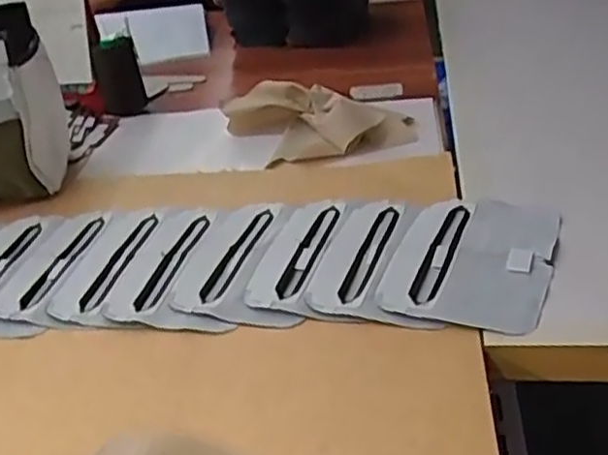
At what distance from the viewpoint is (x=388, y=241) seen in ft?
2.16

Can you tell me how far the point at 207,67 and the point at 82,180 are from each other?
15.43 inches

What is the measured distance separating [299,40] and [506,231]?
2.219ft

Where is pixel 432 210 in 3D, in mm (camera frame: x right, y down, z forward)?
(127, -17, 706)

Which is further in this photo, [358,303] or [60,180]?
[60,180]

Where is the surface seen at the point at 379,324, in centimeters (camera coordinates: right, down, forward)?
(6.0, 7.7, 56.6)

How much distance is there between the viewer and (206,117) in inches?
35.83

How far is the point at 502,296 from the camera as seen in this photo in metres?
0.57

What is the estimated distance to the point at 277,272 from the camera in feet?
2.07

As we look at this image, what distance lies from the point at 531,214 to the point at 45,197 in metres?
0.53

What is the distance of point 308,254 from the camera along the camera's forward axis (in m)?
0.65

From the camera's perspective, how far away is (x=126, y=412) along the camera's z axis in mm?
515

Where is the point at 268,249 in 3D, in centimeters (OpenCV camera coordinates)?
(-3.3, 2.0, 66.3)

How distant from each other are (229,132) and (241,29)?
384 millimetres

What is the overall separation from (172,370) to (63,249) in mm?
227

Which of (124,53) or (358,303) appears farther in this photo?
(124,53)

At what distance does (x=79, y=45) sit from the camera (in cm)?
95.6

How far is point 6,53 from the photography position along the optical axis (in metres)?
0.71

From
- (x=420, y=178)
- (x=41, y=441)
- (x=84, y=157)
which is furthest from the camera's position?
(x=84, y=157)

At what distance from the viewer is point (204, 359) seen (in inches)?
22.10

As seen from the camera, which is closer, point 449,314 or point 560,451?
point 449,314

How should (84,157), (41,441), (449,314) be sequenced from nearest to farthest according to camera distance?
(41,441), (449,314), (84,157)

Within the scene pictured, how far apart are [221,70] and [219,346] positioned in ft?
2.20
